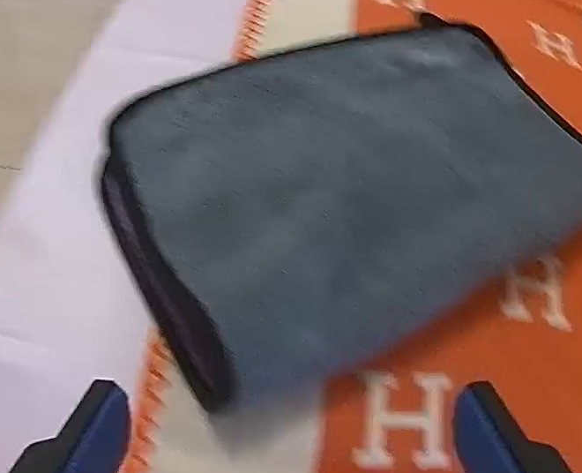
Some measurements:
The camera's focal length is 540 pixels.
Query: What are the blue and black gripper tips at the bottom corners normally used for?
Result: They are used for grasping and holding objects.
Query: Estimate the camera's range to the grey towel at (350, 200). Answer in cm. Just the number.
Result: 27.5
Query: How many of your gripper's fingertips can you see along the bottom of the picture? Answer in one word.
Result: Two
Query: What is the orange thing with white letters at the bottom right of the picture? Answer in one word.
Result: Cloth
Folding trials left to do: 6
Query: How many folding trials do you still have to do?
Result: 6 trials
